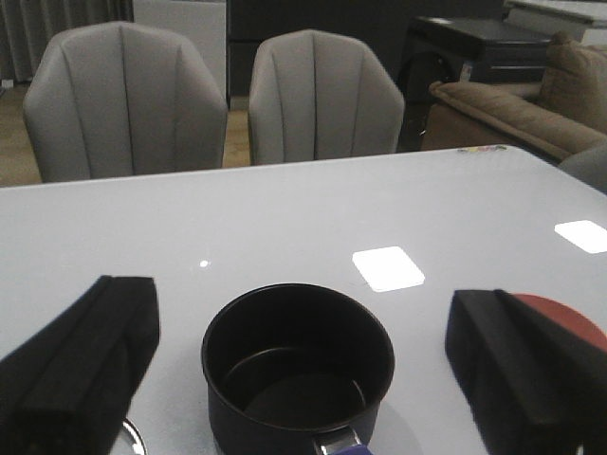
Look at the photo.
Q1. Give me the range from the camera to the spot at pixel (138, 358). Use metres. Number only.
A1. 0.089

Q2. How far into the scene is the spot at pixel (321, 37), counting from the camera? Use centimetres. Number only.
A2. 137.2

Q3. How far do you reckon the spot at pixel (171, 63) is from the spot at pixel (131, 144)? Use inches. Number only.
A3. 9.6

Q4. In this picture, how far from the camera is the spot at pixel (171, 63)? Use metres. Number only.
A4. 1.218

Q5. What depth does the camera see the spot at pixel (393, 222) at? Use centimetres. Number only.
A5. 77.7

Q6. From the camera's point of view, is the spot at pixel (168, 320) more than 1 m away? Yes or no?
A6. No.

